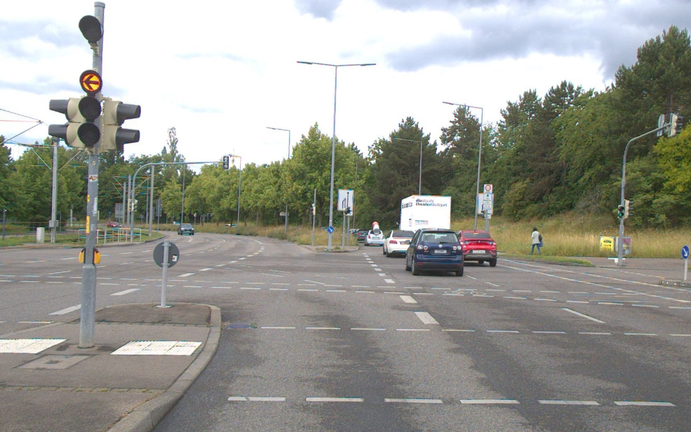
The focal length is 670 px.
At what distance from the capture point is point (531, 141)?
71922mm

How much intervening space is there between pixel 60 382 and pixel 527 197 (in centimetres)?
6727

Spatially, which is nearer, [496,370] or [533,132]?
[496,370]

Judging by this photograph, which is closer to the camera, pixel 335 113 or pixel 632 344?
pixel 632 344

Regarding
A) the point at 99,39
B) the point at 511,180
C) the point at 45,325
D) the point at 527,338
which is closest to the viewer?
the point at 99,39

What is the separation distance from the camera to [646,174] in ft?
162

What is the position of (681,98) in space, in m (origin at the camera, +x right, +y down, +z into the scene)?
(26.46, -8.77, 52.53)

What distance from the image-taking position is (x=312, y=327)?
10148 millimetres

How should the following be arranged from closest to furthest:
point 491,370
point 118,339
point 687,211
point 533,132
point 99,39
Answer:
point 491,370, point 99,39, point 118,339, point 687,211, point 533,132

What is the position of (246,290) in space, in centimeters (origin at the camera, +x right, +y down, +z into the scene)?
(-227, 165, 1564)

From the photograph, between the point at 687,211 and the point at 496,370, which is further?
the point at 687,211

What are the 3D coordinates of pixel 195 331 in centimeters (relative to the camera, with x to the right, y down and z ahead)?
(-212, 155, 960)

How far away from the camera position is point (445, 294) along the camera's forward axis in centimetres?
1556

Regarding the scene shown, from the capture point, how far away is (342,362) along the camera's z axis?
764 centimetres

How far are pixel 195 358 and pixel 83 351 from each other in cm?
142

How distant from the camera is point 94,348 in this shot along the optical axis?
8.07 meters

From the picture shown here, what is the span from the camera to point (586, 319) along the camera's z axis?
1154cm

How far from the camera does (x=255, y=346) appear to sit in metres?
8.50

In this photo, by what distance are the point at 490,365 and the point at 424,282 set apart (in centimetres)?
1197

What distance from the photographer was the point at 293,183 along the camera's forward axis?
202 feet

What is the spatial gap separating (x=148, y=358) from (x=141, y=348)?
2.21 feet

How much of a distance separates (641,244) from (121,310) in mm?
34466

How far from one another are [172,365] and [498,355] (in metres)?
3.81
